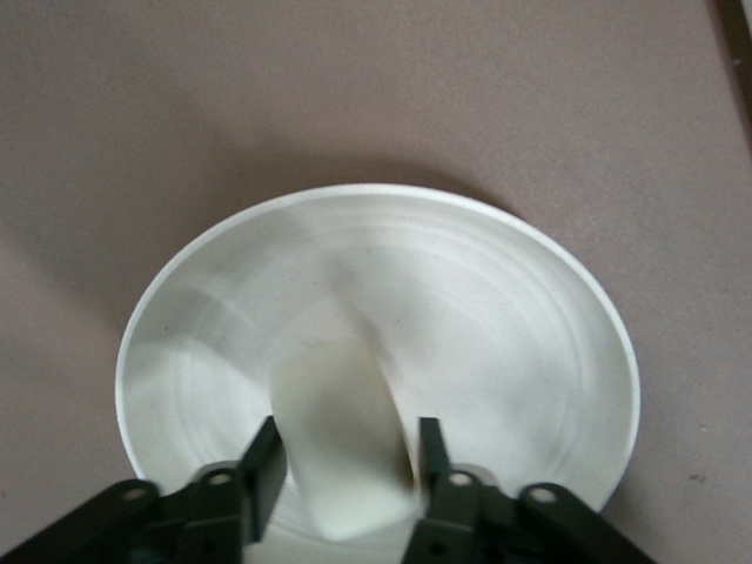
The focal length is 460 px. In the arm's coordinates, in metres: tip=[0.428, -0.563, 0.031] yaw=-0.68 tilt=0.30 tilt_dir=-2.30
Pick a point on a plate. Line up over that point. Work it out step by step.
Plate: pixel (470, 293)
Where the gripper would land: (351, 459)
Gap right in the image ≈ 0.044 m
Gap up in the image ≈ 0.054 m
Image right, in the arm's axes = (cos(yaw), sin(yaw)) = (cos(-0.68), sin(-0.68)) = (0.778, -0.629)
Image up, in the arm's axes = (-sin(yaw), cos(yaw)) = (0.629, 0.778)
Move = gap right × image right + gap up × image up = 0.044 × (0.778, -0.629) + 0.054 × (0.629, 0.778) = (0.068, 0.014) m
Target = tip + move = (0.428, -0.563) + (0.068, 0.014) = (0.496, -0.549) m
Distance to move = √(0.068² + 0.014²) = 0.069 m
Lined up before the move (within 0.02 m)? 0.069 ≥ 0.02, so no
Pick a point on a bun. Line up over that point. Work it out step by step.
Bun: pixel (340, 440)
Where the gripper would land: (351, 459)
Gap right in the image ≈ -0.002 m
Gap up in the image ≈ 0.020 m
Image right, in the arm's axes = (cos(yaw), sin(yaw)) = (cos(-0.68), sin(-0.68)) = (0.778, -0.629)
Image up, in the arm's axes = (-sin(yaw), cos(yaw)) = (0.629, 0.778)
Move = gap right × image right + gap up × image up = -0.002 × (0.778, -0.629) + 0.020 × (0.629, 0.778) = (0.011, 0.017) m
Target = tip + move = (0.428, -0.563) + (0.011, 0.017) = (0.439, -0.546) m
Distance to move = √(0.011² + 0.017²) = 0.02025 m
Lined up before the move (within 0.02 m)? 0.02025 ≥ 0.02, so no
